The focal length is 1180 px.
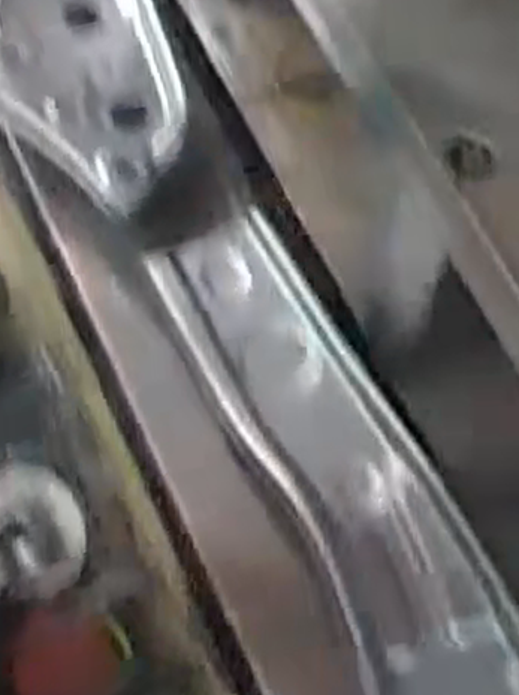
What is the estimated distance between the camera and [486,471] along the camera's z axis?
581 mm

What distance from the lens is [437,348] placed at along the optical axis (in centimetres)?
61.8

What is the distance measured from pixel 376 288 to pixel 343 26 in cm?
15.7

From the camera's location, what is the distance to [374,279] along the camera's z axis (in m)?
0.65

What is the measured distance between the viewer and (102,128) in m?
0.66

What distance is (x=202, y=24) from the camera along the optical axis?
0.71m

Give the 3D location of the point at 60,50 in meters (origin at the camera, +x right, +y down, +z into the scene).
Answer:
(-0.119, -0.177, 0.696)

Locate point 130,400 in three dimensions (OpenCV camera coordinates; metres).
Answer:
(-0.078, 0.032, 0.717)

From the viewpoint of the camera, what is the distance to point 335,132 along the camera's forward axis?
687mm

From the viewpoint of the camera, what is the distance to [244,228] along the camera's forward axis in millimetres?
670

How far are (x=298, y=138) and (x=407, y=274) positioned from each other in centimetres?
11.3

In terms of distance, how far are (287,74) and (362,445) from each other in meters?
0.23

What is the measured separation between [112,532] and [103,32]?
29.4cm

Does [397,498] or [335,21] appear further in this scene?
[397,498]

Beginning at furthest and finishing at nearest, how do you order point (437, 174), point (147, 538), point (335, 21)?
point (147, 538) → point (335, 21) → point (437, 174)

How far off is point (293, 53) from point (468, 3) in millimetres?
183

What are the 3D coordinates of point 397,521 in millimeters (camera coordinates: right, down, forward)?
(68, 86, 595)

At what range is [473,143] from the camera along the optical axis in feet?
1.63

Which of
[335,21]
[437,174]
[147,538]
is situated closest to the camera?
[437,174]

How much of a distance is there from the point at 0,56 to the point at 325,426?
0.29m

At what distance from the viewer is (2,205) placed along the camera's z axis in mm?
770

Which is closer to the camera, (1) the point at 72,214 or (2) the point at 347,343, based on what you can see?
(2) the point at 347,343
